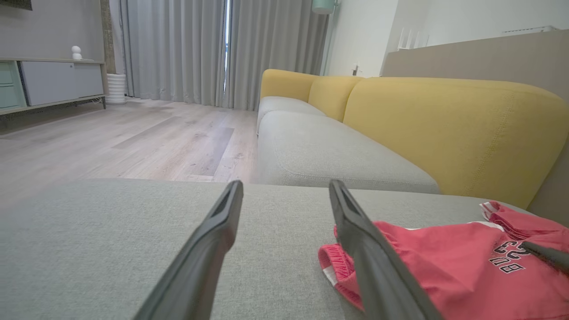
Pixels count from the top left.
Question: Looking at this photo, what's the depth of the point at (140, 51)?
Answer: 305.8 cm

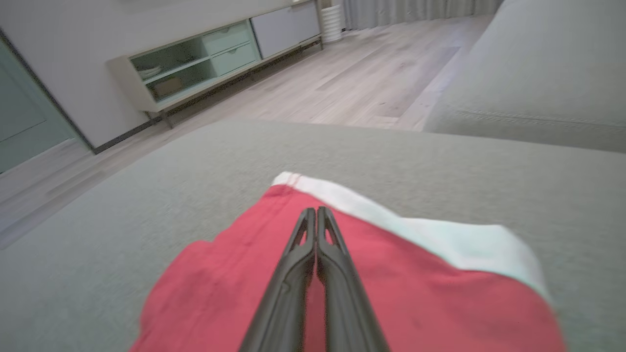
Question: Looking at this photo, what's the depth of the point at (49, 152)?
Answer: 193.5 cm

